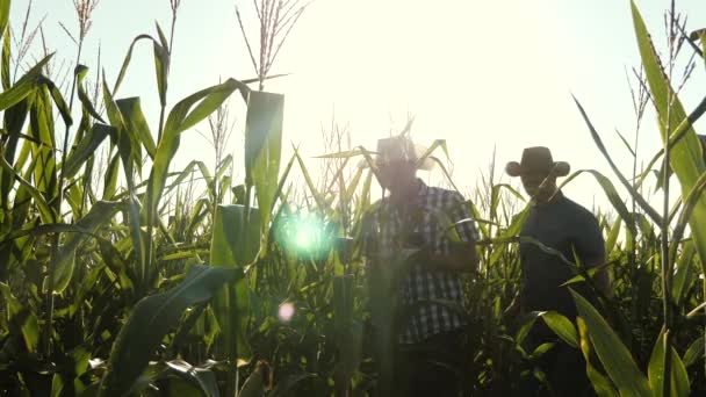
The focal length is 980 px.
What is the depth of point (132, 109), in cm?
314.4
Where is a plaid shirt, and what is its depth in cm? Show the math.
Position in the image: (418, 273)
Edges: (418, 180), (430, 336)
Apparent size = √((430 − 418)² + (336 − 180)²) = 156 px
Real size ≈ 72.5 cm
Depth = focal length × real size / apparent size = 980 × 72.5 / 156 = 455.4 cm
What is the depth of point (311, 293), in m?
4.100
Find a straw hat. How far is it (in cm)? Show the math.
Position in the image: (401, 152)
Edges: (364, 159), (433, 160)
Apparent size = √((433 − 364)² + (160 − 159)²) = 69 px
Real size ≈ 28.1 cm
Depth = focal length × real size / apparent size = 980 × 28.1 / 69 = 399.1 cm
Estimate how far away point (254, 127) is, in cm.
283.1
